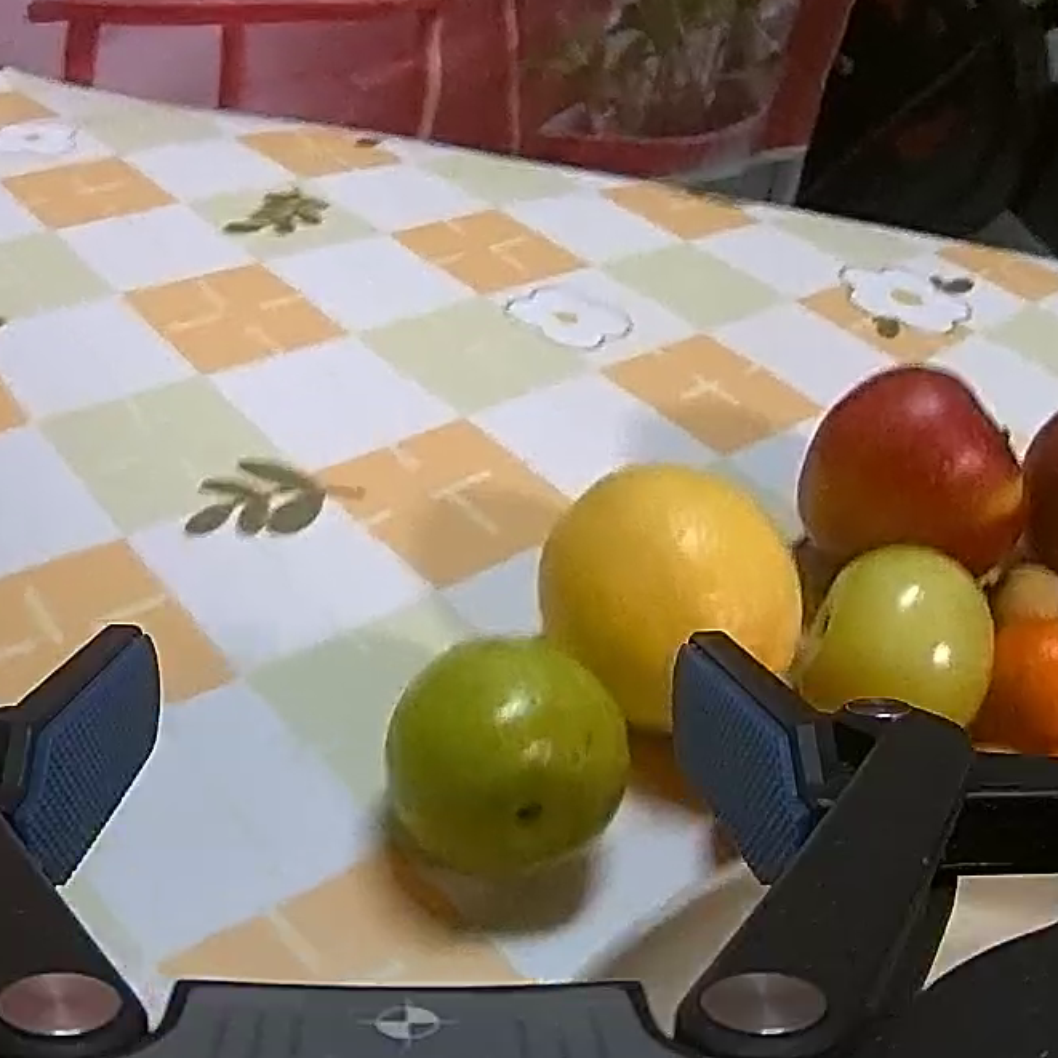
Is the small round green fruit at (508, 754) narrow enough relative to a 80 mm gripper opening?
Yes
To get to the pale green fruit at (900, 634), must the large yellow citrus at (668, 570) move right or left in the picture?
Right
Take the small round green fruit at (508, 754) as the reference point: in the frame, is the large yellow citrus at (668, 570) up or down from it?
Up
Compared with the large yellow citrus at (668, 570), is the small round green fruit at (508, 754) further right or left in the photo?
Left
